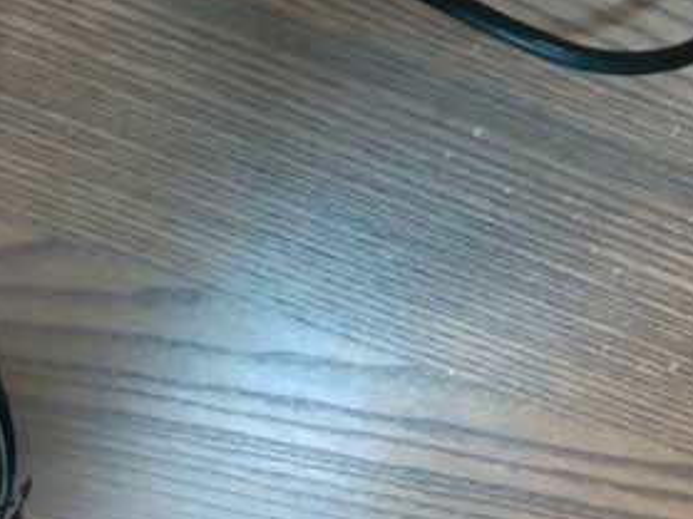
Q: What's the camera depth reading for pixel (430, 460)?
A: 27.7 cm
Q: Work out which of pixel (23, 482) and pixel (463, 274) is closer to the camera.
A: pixel (463, 274)
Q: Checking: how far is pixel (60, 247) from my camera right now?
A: 25.7 cm
